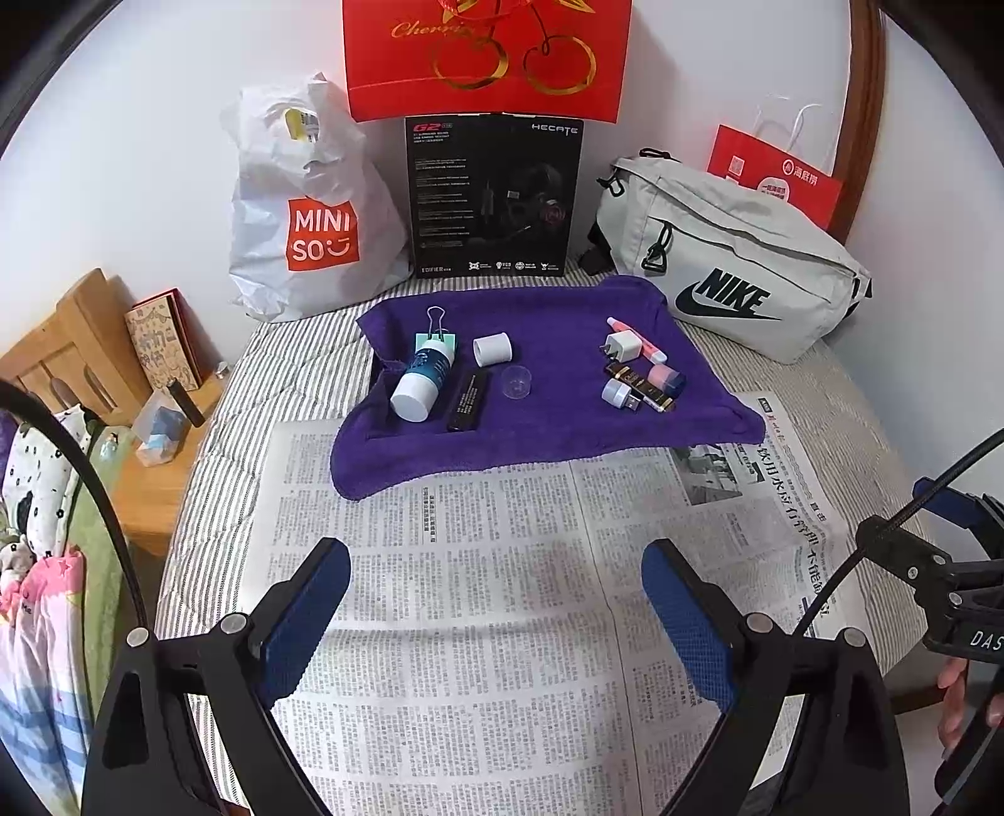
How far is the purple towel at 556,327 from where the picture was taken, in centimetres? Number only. 42.9
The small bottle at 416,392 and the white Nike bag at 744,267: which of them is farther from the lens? white Nike bag
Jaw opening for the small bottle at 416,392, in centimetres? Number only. 3.5
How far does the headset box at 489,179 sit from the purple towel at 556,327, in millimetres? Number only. 204
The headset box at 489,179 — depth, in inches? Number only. 15.5
